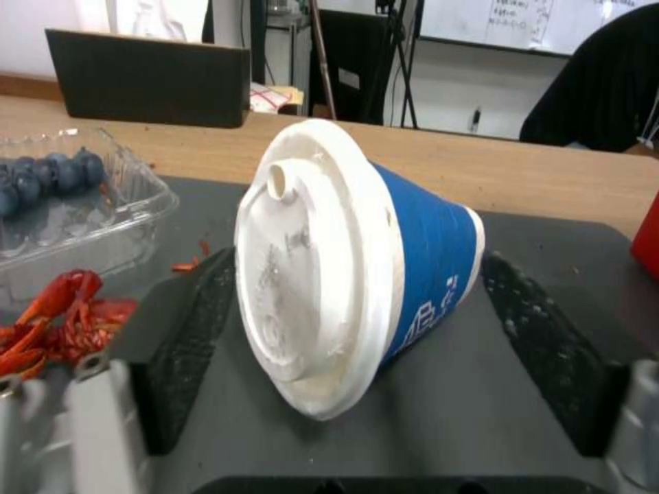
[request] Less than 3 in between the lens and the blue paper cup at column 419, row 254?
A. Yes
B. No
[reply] B
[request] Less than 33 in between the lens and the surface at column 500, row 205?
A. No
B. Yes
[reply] B
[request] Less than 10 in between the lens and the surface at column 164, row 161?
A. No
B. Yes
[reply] A
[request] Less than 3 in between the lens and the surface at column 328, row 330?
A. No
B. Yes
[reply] A
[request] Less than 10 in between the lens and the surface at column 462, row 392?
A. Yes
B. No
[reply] A
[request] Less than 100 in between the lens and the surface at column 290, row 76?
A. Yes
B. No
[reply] A
